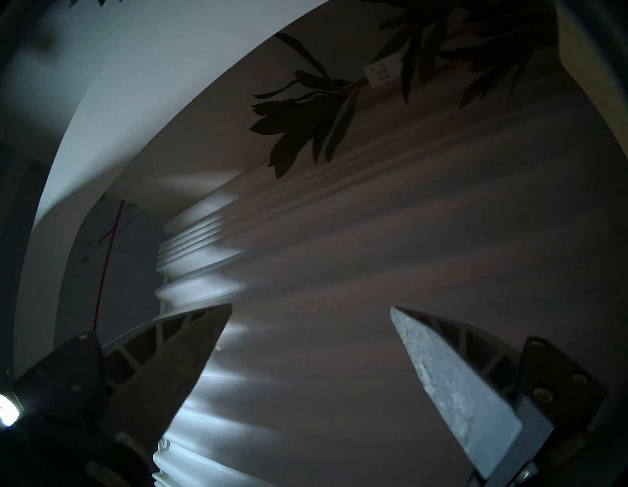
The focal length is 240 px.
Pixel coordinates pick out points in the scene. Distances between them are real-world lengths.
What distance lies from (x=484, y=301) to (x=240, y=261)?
1059 millimetres

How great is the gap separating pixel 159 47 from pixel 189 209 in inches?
56.72

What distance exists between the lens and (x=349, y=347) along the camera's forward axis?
0.796 metres

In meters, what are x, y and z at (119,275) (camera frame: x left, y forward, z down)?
(2.426, 2.747, 0.425)

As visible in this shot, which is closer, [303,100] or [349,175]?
[303,100]

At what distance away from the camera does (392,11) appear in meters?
0.652

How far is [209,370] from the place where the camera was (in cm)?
116.5

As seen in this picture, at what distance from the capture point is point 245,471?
0.866 meters

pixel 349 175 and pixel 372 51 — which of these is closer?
pixel 372 51

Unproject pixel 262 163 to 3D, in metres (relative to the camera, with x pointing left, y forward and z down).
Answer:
(0.284, 1.392, -0.464)

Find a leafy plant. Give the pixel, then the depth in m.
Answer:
[306, 112], 0.831 m

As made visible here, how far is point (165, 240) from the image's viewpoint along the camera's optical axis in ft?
5.839

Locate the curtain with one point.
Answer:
[408, 237]

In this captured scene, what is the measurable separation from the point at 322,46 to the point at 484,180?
0.717m

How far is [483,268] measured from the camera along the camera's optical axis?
64.1cm

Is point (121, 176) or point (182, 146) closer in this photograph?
point (182, 146)

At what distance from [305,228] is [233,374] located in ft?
2.522

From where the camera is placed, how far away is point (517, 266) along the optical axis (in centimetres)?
59.3

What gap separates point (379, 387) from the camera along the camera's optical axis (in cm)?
70.8
